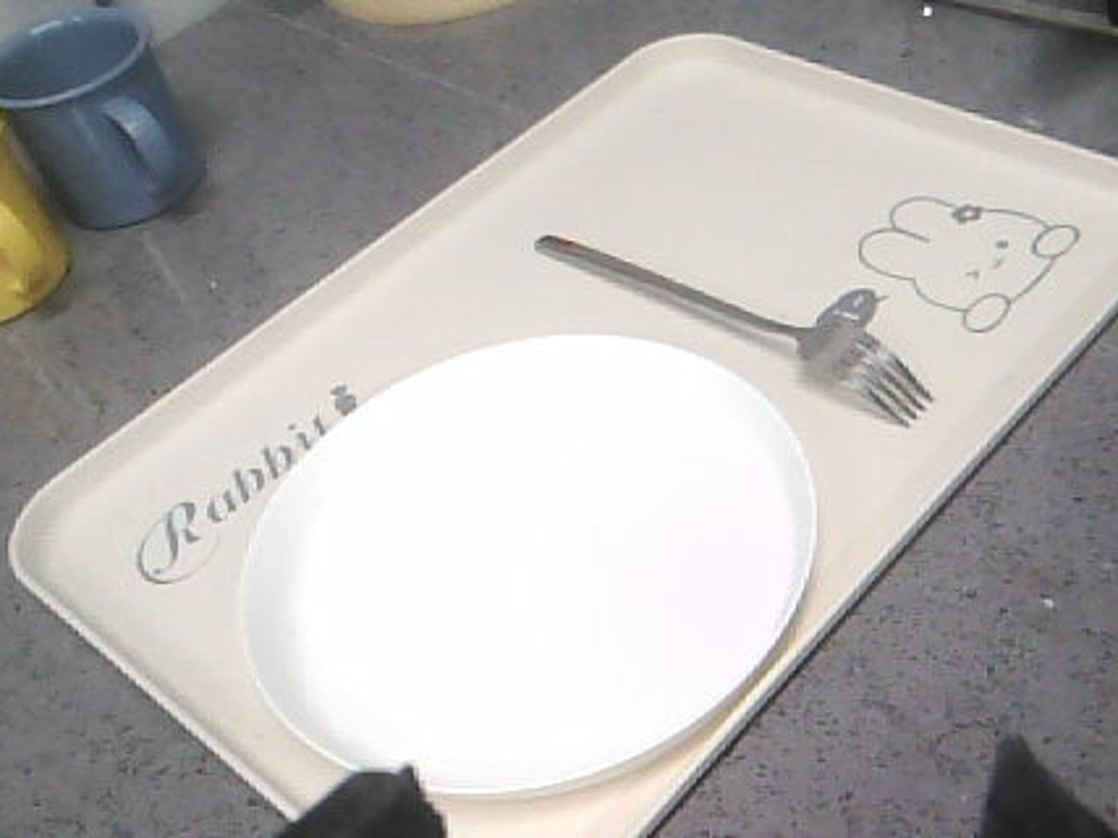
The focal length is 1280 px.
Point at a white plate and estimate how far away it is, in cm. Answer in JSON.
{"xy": [543, 551], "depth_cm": 42.0}
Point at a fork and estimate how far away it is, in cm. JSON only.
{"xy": [841, 352], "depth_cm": 45.9}
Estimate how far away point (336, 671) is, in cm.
39.9
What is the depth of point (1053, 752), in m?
0.354
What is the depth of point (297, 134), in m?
0.611
